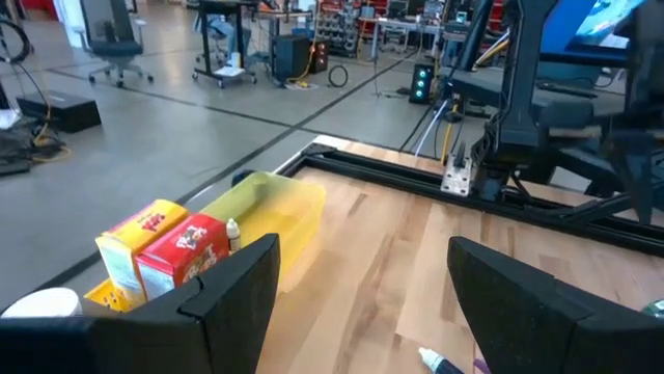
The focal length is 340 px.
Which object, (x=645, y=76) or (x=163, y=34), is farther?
(x=163, y=34)

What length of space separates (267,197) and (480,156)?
37.2 cm

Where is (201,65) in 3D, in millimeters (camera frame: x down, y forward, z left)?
(-1696, 4573, 1823)

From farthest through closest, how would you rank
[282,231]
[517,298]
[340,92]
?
1. [340,92]
2. [282,231]
3. [517,298]

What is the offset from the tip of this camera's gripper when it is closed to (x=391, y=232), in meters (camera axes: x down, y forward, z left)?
(0.048, 0.430, -0.081)

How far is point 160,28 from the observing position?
569.2 centimetres

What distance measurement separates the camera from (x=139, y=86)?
390.8cm

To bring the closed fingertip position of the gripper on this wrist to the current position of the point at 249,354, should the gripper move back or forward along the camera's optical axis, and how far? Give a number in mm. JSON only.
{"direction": "back", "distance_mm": 29}

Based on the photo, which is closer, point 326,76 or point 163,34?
point 326,76

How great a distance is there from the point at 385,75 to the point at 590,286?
17.127 feet

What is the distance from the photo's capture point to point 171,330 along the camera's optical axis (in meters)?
0.049

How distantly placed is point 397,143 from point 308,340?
9.347 ft

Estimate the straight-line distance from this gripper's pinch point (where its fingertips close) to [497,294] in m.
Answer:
0.042

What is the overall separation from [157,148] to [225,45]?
2.661m

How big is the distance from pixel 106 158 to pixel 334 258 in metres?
2.547

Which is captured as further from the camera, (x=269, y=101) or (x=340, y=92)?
(x=340, y=92)

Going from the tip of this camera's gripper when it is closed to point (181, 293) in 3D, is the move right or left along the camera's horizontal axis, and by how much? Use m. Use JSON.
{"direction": "left", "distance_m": 0.041}

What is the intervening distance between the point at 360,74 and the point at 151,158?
11.987 ft

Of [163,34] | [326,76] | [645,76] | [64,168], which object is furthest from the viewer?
[163,34]

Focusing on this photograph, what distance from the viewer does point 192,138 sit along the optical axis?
2.802m

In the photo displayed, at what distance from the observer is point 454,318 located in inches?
15.81

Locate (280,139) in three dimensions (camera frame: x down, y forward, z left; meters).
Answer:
(-0.439, 2.938, 0.474)

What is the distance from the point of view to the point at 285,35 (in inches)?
175.60

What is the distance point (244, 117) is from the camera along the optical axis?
10.826 feet

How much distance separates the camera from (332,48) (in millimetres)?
5699

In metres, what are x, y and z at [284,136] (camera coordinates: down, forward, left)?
(-0.478, 3.014, 0.449)

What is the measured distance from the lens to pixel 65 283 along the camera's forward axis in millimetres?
1429
